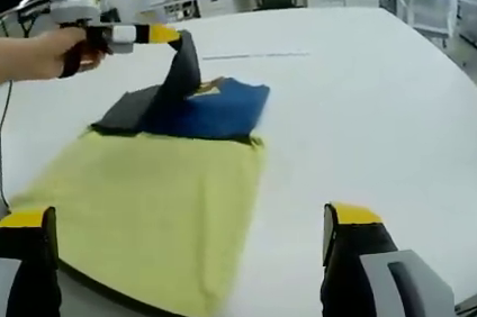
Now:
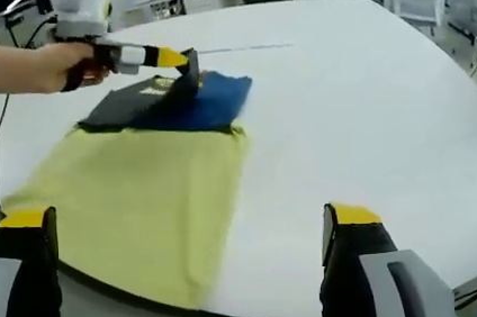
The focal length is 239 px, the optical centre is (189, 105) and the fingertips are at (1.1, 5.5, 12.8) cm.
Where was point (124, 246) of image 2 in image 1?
[138, 254]
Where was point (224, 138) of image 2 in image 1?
[242, 148]
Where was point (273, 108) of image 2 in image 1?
[291, 118]
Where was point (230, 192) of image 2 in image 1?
[247, 202]
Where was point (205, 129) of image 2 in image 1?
[222, 138]
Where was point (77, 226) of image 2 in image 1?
[86, 230]
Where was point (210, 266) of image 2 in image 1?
[227, 277]
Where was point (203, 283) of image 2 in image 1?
[219, 294]
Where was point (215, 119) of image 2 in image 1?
[232, 128]
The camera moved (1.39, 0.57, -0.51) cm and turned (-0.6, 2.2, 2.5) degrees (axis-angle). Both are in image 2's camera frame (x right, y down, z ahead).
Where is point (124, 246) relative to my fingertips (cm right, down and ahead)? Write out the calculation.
Match in image 1: (138, 254)
Lens distortion: too large to triangulate
Estimated depth ≈ 21.6 cm
Right of the camera ≈ -6.9 cm
Down from the camera ≈ 15.2 cm
Offset = (right, down, depth) - fingertips = (-6.9, 15.2, 21.6) - (1.1, 5.5, 12.8) = (-8.0, 9.7, 8.8) cm
Would closing now pinch that exact spot? no
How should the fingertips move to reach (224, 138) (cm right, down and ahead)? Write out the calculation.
Match in image 1: (242, 148)
Lens distortion: too large to triangulate
Estimated depth ≈ 32.5 cm
Right of the camera ≈ 4.9 cm
Down from the camera ≈ 4.7 cm
Offset = (right, down, depth) - fingertips = (4.9, 4.7, 32.5) - (1.1, 5.5, 12.8) = (3.8, -0.8, 19.7) cm
Would closing now pinch that exact spot? no
